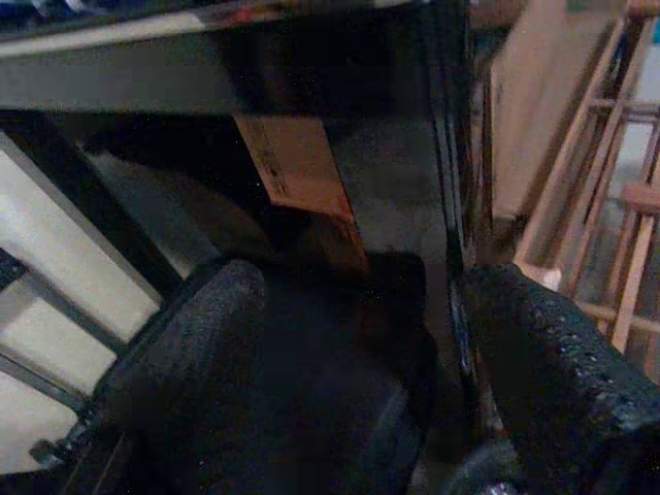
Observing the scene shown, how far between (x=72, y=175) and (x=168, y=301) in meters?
0.270

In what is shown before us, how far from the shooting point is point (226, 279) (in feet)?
0.302

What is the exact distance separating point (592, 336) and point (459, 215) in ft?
0.609

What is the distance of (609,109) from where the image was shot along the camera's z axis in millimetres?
436

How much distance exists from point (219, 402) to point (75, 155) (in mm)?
781

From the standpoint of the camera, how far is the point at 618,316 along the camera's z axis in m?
0.281

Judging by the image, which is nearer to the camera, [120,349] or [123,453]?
[123,453]

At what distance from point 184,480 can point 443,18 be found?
175mm

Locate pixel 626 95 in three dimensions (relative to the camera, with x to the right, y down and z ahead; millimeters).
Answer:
(310, -160, 443)

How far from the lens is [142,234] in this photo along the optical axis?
0.830m

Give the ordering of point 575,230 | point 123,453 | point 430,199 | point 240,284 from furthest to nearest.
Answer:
point 575,230 > point 430,199 > point 240,284 > point 123,453

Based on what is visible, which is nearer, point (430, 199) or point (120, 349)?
point (430, 199)

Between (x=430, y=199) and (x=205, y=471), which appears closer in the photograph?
(x=205, y=471)

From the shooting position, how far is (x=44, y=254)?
0.752m

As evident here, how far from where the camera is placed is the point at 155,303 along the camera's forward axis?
0.930 m

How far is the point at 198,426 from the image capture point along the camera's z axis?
0.065 meters

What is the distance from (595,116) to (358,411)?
1.399 ft

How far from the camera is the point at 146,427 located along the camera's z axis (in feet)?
0.204

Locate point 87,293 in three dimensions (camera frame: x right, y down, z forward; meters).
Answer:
(-0.487, 0.093, 0.826)

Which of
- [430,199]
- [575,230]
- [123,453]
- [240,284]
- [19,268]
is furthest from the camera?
[19,268]

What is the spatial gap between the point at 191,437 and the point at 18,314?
0.862m

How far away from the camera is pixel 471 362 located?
1.331 feet

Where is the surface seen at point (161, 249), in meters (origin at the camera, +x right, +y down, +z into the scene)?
(-0.356, 0.005, 0.868)
